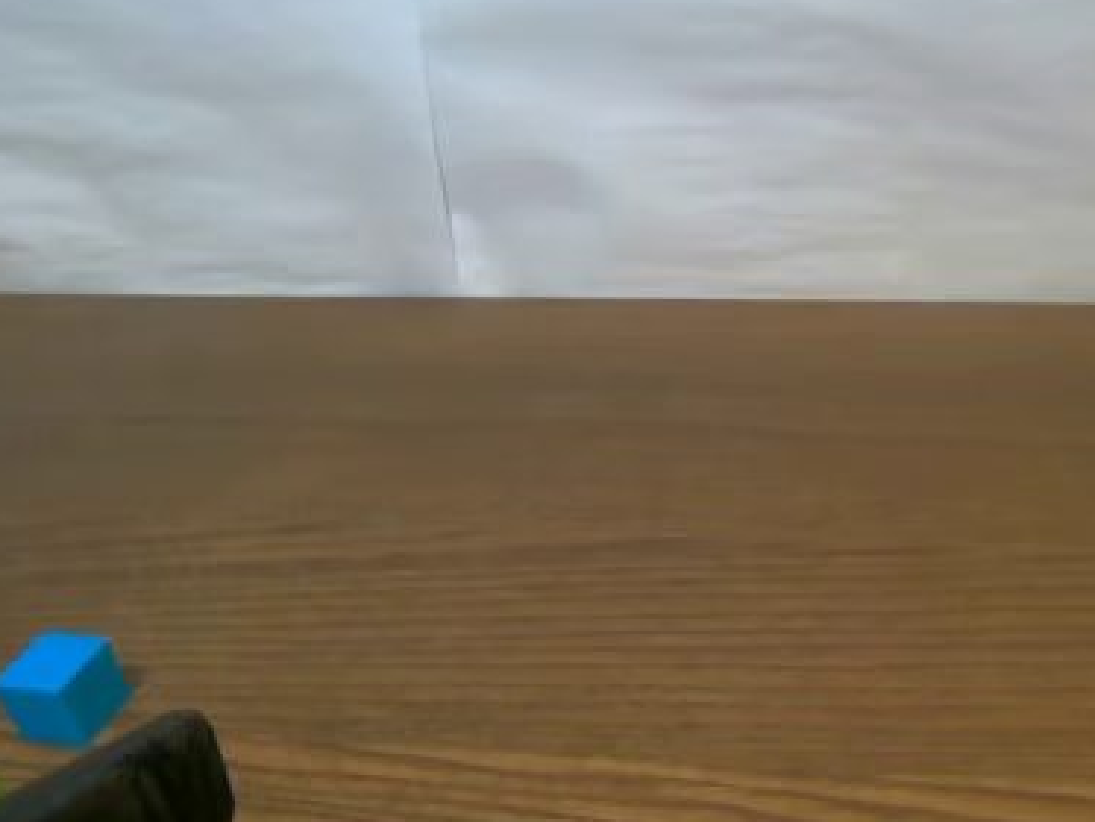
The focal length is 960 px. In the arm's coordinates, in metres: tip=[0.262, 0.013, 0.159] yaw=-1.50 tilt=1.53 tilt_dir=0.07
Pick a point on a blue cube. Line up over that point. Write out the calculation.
Blue cube: pixel (57, 685)
Where the gripper would land: below the image
Gap right in the image ~ -0.219 m
Gap up in the image ~ 0.165 m
Image right, in the arm's axes = (cos(yaw), sin(yaw)) = (cos(-1.50), sin(-1.50)) = (0.071, -0.997)
Image up, in the arm's axes = (-sin(yaw), cos(yaw)) = (0.997, 0.071)
Move = gap right * image right + gap up * image up = -0.219 * (0.071, -0.997) + 0.165 * (0.997, 0.071) = (0.149, 0.230) m
New position = tip + move = (0.262, 0.013) + (0.149, 0.230) = (0.411, 0.243) m
Length of the move = sqrt(0.149**2 + 0.230**2) = 0.274 m
Lined up before the move (within 0.02 m)? 0.274 >= 0.02, so no
